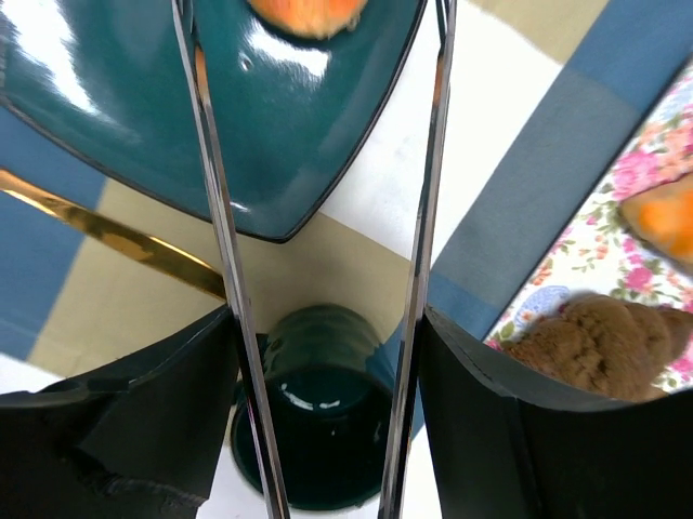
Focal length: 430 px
* **pixel of the dark cup:** x=314, y=411
